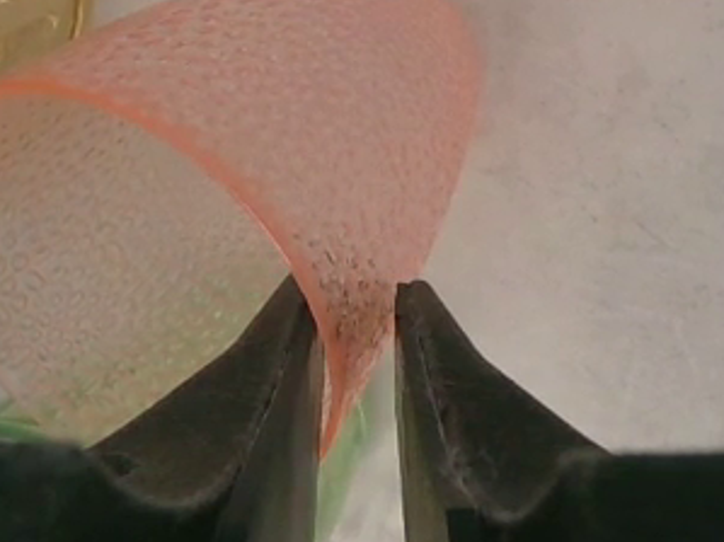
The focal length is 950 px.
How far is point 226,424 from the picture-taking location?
8.8 cm

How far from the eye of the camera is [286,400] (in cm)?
9.6

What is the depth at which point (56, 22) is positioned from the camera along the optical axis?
23.4cm

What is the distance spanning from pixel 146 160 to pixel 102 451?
0.317 ft

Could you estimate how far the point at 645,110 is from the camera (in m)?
0.201

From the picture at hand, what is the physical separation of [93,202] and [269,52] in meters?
0.050

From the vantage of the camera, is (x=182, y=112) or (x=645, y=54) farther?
(x=645, y=54)

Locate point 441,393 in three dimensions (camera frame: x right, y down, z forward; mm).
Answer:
(8, 12, 96)

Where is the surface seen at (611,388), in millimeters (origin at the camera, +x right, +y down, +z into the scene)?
(59, 27, 229)

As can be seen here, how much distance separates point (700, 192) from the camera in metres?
0.203

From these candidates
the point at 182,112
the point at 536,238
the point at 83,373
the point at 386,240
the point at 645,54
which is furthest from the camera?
the point at 536,238

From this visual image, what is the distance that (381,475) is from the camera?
265 mm

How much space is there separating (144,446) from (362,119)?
0.242 ft

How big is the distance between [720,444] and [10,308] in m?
0.157

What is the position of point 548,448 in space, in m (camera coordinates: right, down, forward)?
(0.016, 0.015, 0.082)

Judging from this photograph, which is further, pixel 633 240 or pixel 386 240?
pixel 633 240

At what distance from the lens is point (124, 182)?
16.9 centimetres

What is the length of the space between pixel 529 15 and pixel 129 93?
0.111 meters

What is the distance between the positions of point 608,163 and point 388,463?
4.07 inches

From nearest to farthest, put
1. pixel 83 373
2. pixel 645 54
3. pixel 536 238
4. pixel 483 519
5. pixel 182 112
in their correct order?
pixel 483 519
pixel 182 112
pixel 83 373
pixel 645 54
pixel 536 238

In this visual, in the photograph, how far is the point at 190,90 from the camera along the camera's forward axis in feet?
0.405

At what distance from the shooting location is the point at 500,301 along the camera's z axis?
232 millimetres

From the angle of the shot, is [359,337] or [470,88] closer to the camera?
[359,337]
